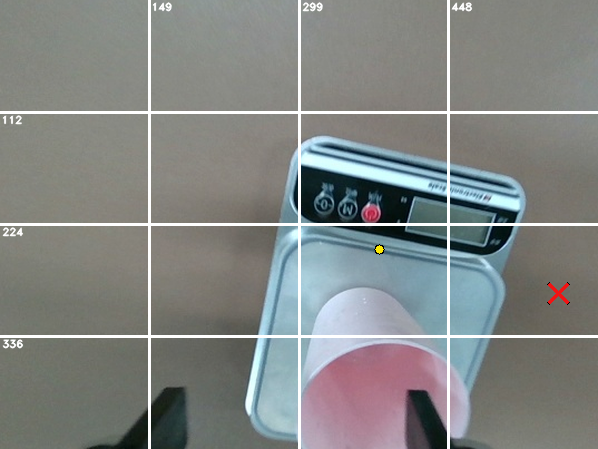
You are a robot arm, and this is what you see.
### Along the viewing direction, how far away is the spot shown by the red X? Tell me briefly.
Approximately 29.8 cm.

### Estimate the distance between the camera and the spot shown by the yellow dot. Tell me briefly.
Estimated at 25.8 cm.

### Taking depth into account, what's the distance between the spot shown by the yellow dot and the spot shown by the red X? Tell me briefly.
About 14.9 cm apart.

